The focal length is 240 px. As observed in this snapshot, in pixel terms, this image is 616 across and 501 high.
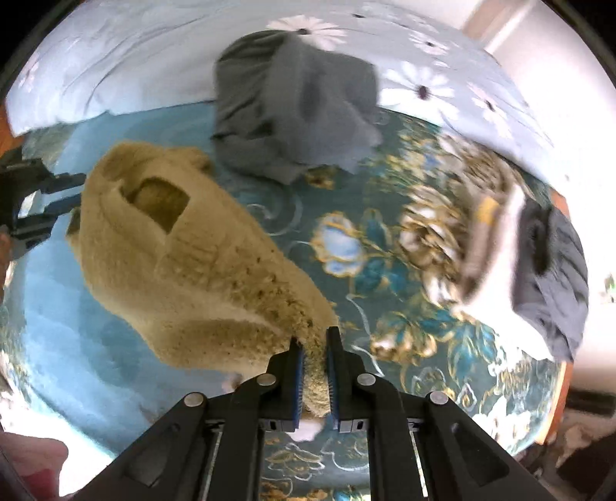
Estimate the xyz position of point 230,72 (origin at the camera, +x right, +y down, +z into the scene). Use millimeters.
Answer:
(-136, -319, 284)

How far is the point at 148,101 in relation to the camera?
31.2 centimetres

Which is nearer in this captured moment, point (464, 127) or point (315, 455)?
point (315, 455)

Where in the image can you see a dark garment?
(551, 270)

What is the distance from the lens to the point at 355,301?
0.299 m

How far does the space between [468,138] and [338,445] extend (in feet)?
2.029

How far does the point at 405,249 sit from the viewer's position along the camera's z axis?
317mm

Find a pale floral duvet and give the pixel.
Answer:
(116, 50)

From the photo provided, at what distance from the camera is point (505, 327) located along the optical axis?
11.24 inches

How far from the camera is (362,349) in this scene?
0.957 feet

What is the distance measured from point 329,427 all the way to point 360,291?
19.4 centimetres

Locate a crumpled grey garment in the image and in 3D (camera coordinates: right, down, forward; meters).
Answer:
(293, 100), at (-0.023, -0.208, 0.252)

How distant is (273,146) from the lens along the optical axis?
28.3cm

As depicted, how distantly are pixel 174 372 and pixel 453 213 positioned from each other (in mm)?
482

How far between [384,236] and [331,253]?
80mm

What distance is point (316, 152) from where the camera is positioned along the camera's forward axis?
0.280 meters

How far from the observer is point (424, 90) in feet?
1.095

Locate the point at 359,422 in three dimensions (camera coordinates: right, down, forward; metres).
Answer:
(0.015, 0.051, 0.063)
